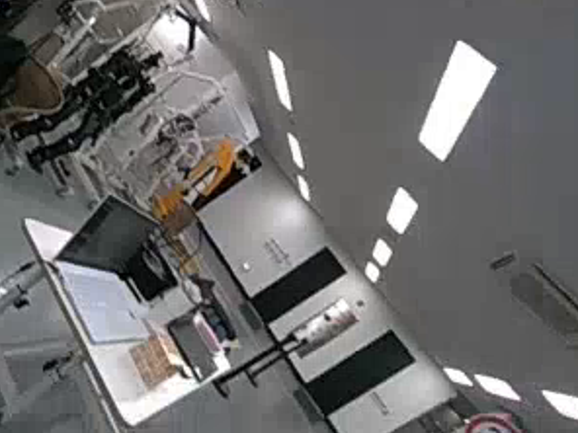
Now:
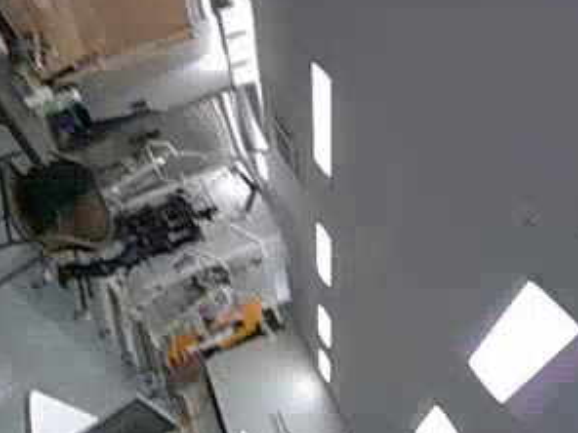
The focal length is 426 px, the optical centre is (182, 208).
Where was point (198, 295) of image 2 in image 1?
[171, 152]
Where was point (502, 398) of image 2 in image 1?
[446, 157]
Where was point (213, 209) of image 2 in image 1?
[157, 55]
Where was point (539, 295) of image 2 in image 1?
[465, 50]
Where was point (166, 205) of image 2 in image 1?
[110, 63]
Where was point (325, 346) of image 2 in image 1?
[299, 168]
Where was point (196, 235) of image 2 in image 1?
[147, 86]
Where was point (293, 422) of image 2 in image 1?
[285, 243]
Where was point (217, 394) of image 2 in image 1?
[214, 238]
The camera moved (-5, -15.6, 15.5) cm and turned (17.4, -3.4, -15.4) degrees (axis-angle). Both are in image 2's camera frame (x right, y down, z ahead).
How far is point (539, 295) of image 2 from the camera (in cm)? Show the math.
In image 1: (465, 50)
Lens distortion: small
Corrected for the turn = (465, 50) rotated by (-17.4, 3.4, 15.4) degrees = (506, 264)
Parallax in x = 506 - 539 = -33 px
Pixels from centre = 506 - 182 = 324 px
Depth = (focal length * move right - pixels from centre * move ahead) / parallax = (426 * (-5) - 324 * 15.5) / (-33) = (-2130 - 5022) / (-33) = -7152 / (-33) = 216.7 cm
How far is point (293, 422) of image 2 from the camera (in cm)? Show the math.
In image 1: (285, 243)
Lens distortion: small
Corrected for the turn = (285, 243) rotated by (-17.4, 3.4, 15.4) degrees = (289, 415)
Parallax in y = 415 - 422 = -7 px, too small to triangulate
Depth by eye ≈ 889.5 cm
